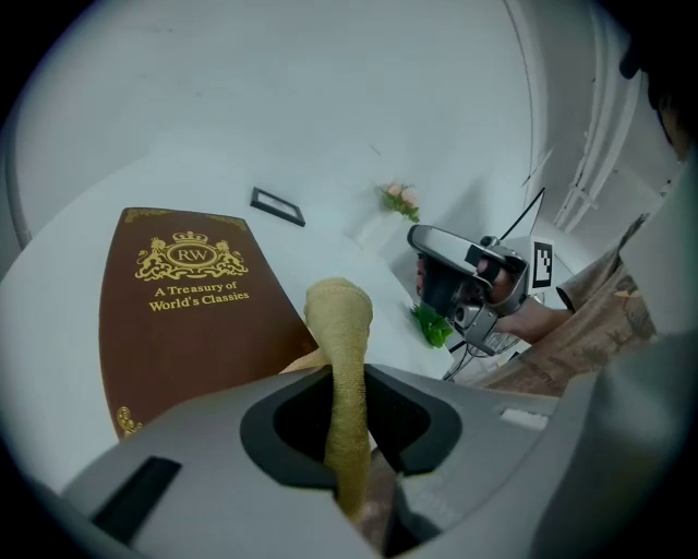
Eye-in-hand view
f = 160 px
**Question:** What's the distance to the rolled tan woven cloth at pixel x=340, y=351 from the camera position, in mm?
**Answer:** That's 99 mm.

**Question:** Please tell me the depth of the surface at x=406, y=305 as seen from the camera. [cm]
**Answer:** The surface at x=406, y=305 sits about 54.9 cm away.

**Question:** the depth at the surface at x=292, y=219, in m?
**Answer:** Approximately 0.424 m.

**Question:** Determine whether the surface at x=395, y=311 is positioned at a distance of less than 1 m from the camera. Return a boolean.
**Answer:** true

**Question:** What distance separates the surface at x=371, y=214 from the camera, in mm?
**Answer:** Looks like 660 mm.

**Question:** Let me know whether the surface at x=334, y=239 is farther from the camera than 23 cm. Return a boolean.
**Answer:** true

